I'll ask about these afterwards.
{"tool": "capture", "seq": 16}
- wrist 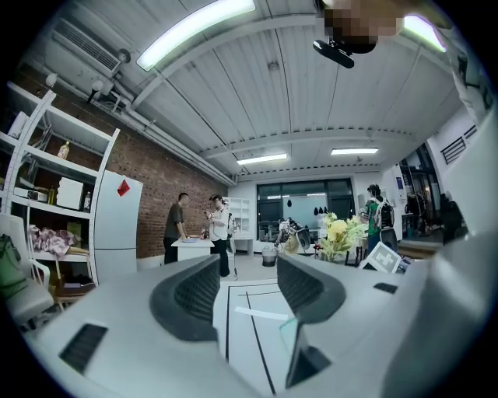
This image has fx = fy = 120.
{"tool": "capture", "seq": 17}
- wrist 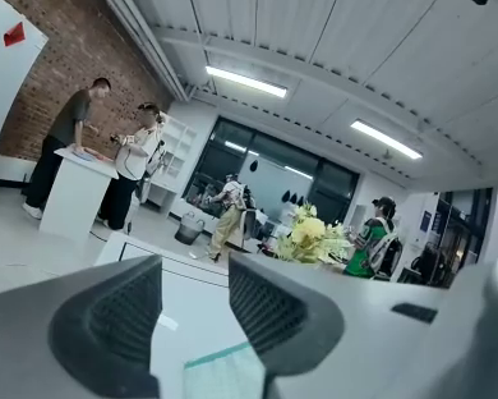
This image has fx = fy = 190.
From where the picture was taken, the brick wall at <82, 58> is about 4.3 ft away.
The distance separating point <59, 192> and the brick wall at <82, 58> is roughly 5.5 ft.
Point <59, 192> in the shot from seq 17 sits 3.7 ft from the camera.
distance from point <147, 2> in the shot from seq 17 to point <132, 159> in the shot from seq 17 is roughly 7.1 ft
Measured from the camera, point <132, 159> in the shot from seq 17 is 6.0 ft away.
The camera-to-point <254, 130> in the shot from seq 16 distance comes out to 7.3 ft.
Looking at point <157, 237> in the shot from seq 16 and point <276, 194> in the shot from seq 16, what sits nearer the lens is point <157, 237> in the shot from seq 16.
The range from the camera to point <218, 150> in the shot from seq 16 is 8.9 ft.
